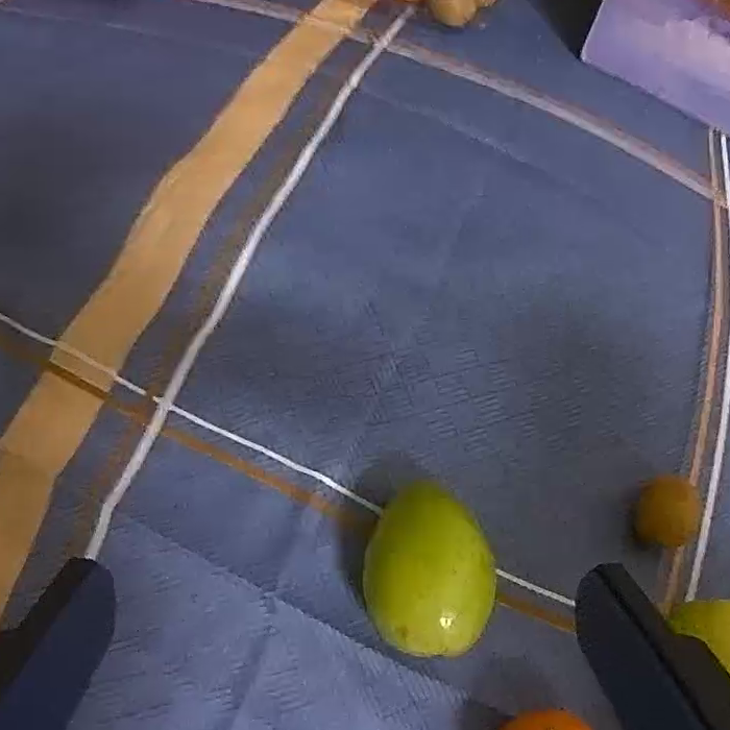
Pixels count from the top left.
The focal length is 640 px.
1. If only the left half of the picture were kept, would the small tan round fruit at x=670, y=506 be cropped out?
yes
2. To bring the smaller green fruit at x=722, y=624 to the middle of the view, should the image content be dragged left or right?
left
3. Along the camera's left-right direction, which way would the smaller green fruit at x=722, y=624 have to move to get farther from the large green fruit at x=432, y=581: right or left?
right
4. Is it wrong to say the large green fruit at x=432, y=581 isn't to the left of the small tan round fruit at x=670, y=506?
yes
